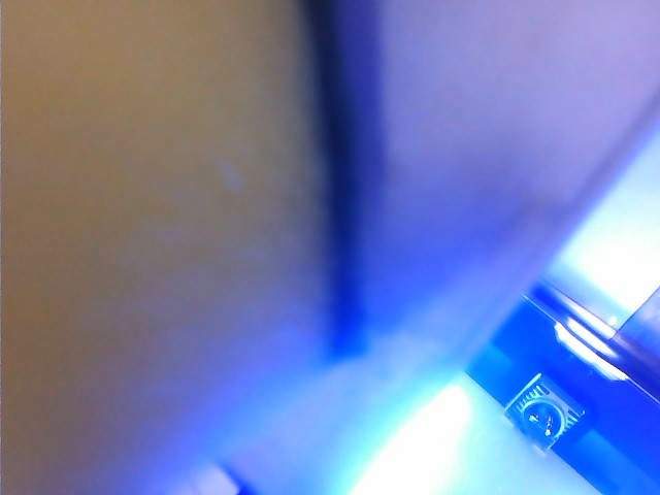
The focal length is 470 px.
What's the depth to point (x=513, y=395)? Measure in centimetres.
68.1 centimetres

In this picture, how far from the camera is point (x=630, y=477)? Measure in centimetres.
62.0 centimetres

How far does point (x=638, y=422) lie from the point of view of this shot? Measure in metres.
0.616 metres

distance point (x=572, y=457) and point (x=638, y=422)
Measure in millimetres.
100 millimetres

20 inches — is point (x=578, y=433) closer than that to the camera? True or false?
false

